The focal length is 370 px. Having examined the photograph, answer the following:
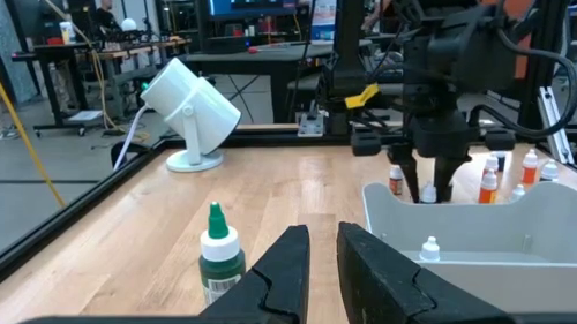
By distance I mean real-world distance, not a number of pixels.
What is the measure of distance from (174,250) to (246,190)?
0.152 metres

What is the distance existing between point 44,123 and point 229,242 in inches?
149.16

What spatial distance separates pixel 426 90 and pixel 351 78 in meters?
0.248

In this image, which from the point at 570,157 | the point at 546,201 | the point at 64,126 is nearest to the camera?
the point at 546,201

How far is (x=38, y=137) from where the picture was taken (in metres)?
3.221

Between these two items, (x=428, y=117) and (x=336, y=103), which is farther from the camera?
(x=336, y=103)

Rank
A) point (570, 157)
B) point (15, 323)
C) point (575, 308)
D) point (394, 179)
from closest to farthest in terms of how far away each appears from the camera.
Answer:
point (575, 308) < point (15, 323) < point (394, 179) < point (570, 157)

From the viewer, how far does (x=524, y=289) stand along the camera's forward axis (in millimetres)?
268

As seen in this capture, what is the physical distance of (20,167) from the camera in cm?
267.4

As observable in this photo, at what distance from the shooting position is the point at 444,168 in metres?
0.409

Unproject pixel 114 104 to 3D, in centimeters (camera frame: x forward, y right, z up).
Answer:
(329.8, -154.5, 51.3)

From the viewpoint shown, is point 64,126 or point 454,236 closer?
point 454,236

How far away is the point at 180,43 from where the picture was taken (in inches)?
142.18

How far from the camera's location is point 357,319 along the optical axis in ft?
0.283

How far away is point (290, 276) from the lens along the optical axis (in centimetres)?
7.1

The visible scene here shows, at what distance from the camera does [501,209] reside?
1.240ft

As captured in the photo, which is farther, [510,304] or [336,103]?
[336,103]

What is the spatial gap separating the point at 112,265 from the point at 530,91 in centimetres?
67.3

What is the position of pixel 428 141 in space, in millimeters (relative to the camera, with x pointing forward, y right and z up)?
(379, 142, 21)

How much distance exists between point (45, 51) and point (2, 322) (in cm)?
326.7

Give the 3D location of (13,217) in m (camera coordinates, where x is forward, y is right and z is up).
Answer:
(2.021, -1.520, -0.306)

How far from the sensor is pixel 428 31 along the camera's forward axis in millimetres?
355

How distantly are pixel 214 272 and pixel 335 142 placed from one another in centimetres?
46.5
